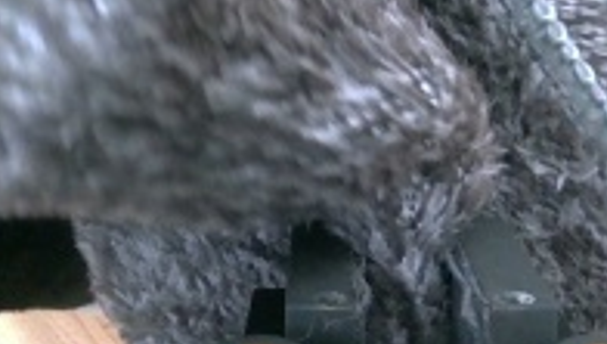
Input: Tell me the distance between the camera and pixel <320, 317>. (in millimeters) Answer in JSON.
Output: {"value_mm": 75}
Input: Is the separation between pixel <391, 97> and the camera under 110 millimetres? Answer in JSON.
Output: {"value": true}
Input: Where along the depth axis is pixel <404, 311>, counting from the camera (millimeters)? Answer in JSON.
Output: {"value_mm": 88}
Input: Range to pixel <258, 206> (millimeters)? Answer in JSON.
Output: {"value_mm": 86}
Input: Checking: how far is pixel <277, 342> from my camera right now (millimeters)? Answer in JSON.
Output: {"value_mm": 73}
